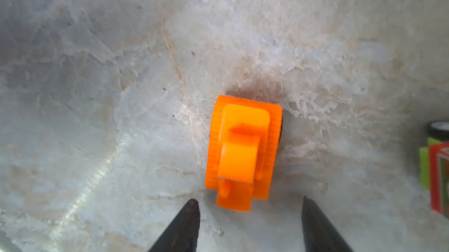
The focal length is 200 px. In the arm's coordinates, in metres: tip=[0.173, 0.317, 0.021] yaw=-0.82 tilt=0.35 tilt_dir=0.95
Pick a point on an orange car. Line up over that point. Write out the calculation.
Orange car: at (242, 150)
Spot straight below the gripper: (249, 198)
Gap right in the picture ≈ -0.001 m
Gap up in the picture ≈ 0.037 m
Picture right, in the arm's axes = (cos(yaw), sin(yaw)) = (cos(-0.82), sin(-0.82)) = (0.682, -0.731)
Picture up, in the arm's axes = (-sin(yaw), cos(yaw)) = (0.731, 0.682)
Move = gap right × picture right + gap up × picture up = -0.001 × (0.682, -0.731) + 0.037 × (0.731, 0.682) = (0.026, 0.026) m
New position = tip + move = (0.173, 0.317) + (0.026, 0.026) = (0.199, 0.343) m
Distance to move = √(0.026² + 0.026²) = 0.037 m
Lined up before the move (within 0.02 m)? 0.037 ≥ 0.02, so no
